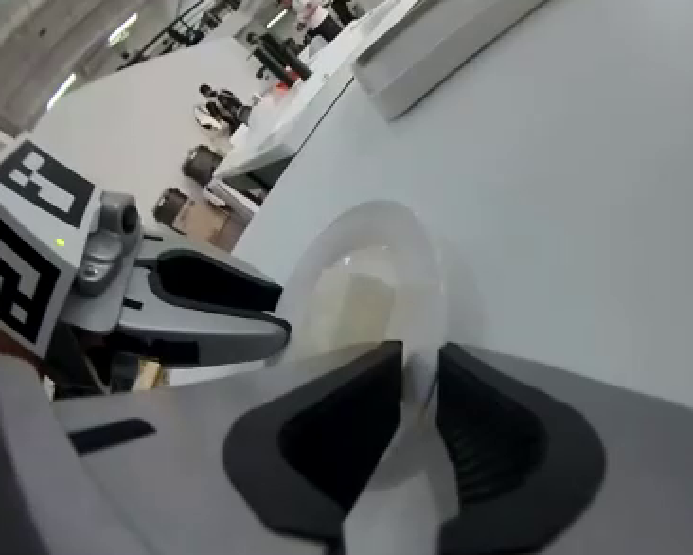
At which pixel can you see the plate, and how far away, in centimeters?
[377, 262], 17 centimeters
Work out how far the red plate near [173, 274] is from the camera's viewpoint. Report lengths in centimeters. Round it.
not in view
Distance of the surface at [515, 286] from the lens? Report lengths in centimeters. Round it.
11 centimeters
